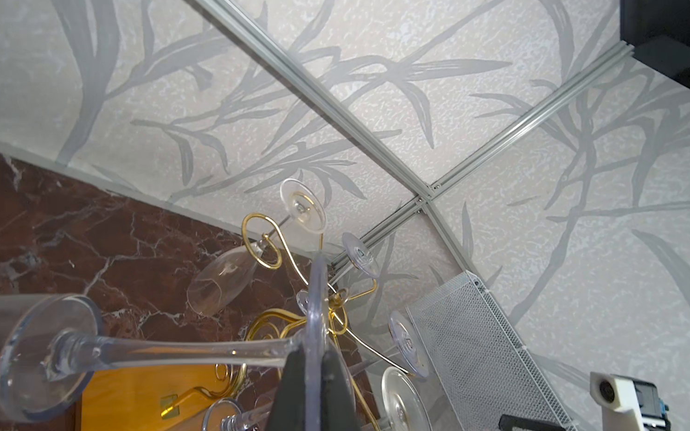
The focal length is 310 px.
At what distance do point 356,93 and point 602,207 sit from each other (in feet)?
1.979

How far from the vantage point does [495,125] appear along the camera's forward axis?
882mm

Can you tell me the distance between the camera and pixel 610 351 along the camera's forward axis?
0.694m

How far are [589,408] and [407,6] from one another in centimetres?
80.0

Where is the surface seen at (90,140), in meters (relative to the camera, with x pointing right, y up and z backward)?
(-0.455, 0.126, -0.507)

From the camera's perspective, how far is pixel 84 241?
46.5 centimetres

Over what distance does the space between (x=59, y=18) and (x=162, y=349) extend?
0.495 meters

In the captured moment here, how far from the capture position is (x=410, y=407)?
0.995 feet

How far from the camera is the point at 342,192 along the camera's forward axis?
2.845ft

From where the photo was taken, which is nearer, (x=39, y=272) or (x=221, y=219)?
(x=39, y=272)

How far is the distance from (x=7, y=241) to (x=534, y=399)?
952 millimetres

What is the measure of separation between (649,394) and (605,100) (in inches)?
27.36

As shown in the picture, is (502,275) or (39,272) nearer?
(39,272)

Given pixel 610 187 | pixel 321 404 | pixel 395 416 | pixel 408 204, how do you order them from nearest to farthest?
pixel 321 404 < pixel 395 416 < pixel 610 187 < pixel 408 204

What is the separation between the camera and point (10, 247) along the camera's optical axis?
384 millimetres

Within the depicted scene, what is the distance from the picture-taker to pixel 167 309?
20.56 inches

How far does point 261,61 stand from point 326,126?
201 millimetres

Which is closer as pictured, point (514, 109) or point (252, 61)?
point (252, 61)

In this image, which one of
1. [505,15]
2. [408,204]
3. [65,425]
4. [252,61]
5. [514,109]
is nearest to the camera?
[65,425]

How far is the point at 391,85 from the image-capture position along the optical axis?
659mm

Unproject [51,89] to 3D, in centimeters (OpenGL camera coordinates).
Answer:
(-45.5, 18.3, -42.8)

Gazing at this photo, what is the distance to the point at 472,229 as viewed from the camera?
0.910 meters

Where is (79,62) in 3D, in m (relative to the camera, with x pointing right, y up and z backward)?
(-0.399, 0.215, -0.417)
